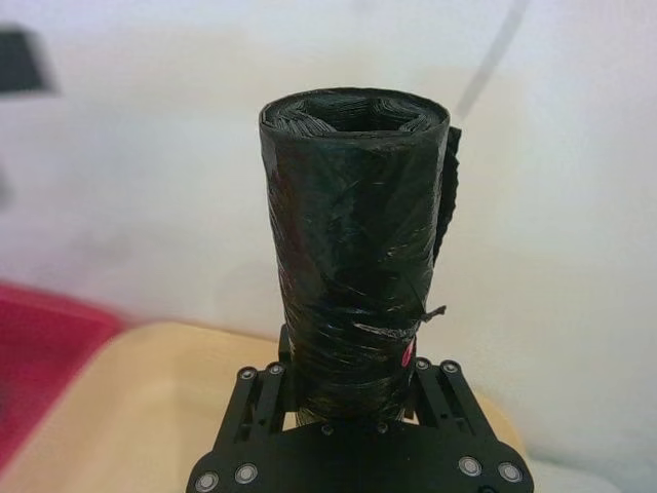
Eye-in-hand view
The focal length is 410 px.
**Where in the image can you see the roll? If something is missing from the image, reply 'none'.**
[354, 236]

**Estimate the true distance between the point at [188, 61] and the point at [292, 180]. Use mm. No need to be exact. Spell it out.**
One hundred eighty-eight millimetres.

